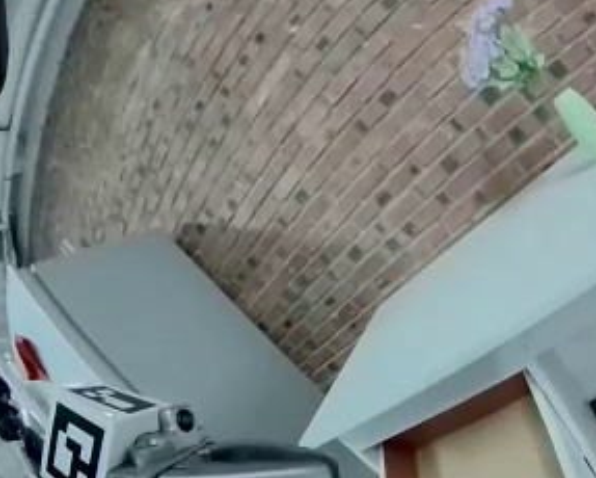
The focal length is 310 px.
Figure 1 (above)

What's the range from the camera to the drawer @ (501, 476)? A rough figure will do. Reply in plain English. Roughly 13 inches.
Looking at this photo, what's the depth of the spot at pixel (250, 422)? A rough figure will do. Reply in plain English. 32 inches or so.
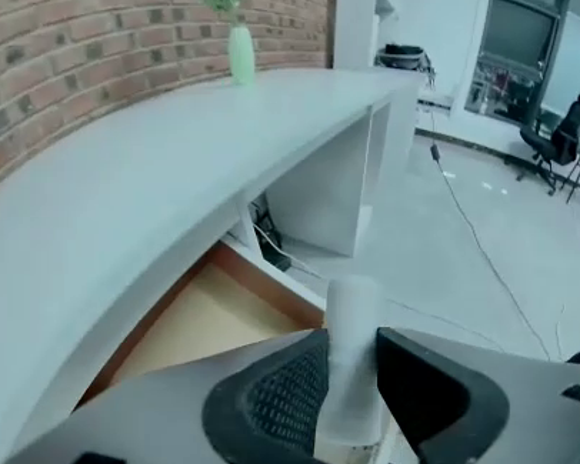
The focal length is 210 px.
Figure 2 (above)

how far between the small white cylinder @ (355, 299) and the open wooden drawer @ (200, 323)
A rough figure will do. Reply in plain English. Somewhere around 11 inches.
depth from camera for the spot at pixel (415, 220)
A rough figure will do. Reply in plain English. It's about 48 inches away.
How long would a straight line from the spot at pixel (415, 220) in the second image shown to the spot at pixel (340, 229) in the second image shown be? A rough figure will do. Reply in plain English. 24 inches or so.
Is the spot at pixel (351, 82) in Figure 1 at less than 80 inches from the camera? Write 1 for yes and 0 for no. 1
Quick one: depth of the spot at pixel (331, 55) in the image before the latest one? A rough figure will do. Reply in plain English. 36 inches, roughly.
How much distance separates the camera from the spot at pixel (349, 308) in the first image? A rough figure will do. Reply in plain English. About 41 inches.
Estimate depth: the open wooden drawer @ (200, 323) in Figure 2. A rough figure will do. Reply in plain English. It's about 13 inches away.
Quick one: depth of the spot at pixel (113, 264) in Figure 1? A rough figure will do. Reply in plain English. I'd estimate 38 inches.
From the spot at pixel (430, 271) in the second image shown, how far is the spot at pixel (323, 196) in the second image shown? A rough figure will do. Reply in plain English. My estimate is 27 inches.
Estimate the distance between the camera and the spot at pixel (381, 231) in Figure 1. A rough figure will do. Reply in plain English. Its depth is about 38 inches.
